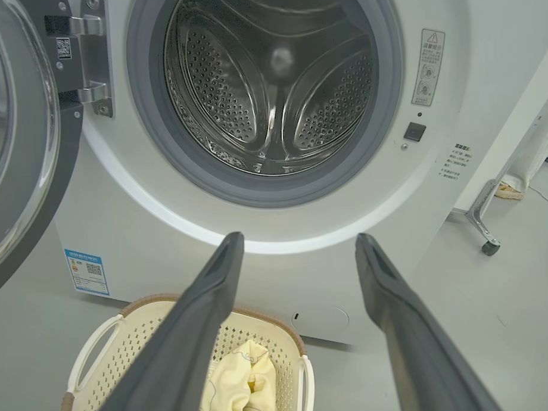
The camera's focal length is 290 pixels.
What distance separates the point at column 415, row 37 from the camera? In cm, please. Its depth is about 30.6 cm.
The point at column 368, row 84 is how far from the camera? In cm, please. The camera is 35.5 cm from the point at column 368, row 84.
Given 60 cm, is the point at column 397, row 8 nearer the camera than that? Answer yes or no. Yes.
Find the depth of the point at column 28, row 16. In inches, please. Close to 10.1 in.
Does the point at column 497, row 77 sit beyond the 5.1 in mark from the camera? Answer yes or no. Yes.
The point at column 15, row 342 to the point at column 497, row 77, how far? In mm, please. Best guess: 815 mm.
